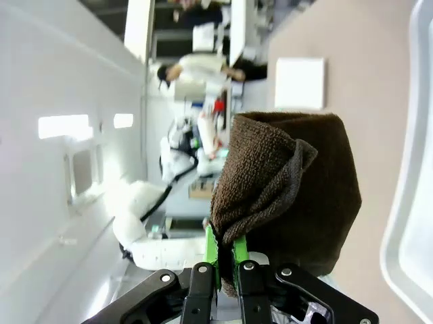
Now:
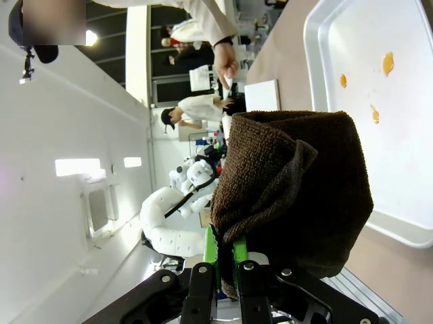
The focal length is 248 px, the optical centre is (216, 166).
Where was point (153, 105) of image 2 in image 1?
[151, 60]
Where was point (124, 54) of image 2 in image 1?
[126, 6]
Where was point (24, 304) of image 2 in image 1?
[0, 279]
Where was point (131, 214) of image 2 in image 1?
[117, 177]
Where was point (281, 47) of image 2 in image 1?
[342, 20]
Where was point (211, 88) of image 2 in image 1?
[214, 48]
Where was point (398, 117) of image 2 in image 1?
out of view
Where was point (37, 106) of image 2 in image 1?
[22, 60]
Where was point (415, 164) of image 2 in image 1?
out of view
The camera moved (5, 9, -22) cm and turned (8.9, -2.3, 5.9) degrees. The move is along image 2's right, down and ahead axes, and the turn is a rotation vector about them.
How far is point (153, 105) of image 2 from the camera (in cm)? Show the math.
In image 1: (151, 60)
Lens distortion: too large to triangulate
Depth by eye ~ 607.9 cm
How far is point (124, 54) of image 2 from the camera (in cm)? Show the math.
In image 1: (126, 6)
Lens distortion: too large to triangulate
Depth by eye ~ 570.7 cm
